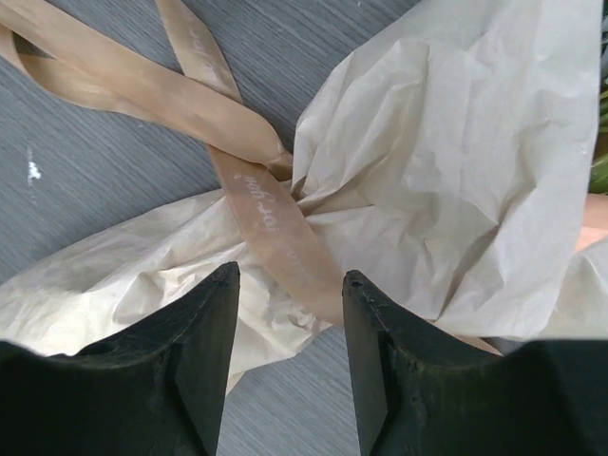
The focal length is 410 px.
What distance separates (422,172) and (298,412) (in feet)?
0.56

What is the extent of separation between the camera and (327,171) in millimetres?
173

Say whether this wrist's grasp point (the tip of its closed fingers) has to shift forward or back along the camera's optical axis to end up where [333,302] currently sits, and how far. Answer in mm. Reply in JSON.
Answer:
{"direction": "forward", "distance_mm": 20}

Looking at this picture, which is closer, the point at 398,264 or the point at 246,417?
the point at 398,264

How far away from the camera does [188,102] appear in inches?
8.62

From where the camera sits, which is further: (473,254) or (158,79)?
(158,79)

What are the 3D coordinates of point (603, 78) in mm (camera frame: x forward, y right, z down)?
(155, 113, -56)

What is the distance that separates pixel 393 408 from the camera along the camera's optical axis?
0.07m

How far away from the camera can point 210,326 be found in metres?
0.10

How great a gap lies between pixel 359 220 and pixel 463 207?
0.131 feet

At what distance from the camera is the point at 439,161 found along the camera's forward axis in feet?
0.47

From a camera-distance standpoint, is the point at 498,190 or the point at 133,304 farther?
the point at 133,304

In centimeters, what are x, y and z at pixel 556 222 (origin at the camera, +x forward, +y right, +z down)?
(13.8, 8.5, -0.2)

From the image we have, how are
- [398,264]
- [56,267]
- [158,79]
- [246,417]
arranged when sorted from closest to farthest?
[398,264]
[56,267]
[158,79]
[246,417]

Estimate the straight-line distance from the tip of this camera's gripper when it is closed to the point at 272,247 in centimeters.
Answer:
2.3

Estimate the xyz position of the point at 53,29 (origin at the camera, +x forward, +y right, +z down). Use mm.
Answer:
(235, -146, -115)

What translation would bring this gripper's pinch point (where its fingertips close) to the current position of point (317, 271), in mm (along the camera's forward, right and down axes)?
(16, 11, 0)

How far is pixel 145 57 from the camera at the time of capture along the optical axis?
0.23m

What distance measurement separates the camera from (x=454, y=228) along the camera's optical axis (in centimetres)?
14.9

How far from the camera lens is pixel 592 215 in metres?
0.14

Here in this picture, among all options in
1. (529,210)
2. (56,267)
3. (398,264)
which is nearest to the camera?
(529,210)

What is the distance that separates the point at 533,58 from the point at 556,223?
0.186 ft

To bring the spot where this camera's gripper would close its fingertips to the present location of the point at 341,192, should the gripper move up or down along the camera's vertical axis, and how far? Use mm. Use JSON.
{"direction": "up", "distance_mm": 32}

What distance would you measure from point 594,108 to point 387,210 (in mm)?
76

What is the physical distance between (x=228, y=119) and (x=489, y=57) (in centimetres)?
12.5

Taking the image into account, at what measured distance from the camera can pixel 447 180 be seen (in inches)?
5.63

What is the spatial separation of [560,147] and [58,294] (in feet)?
0.69
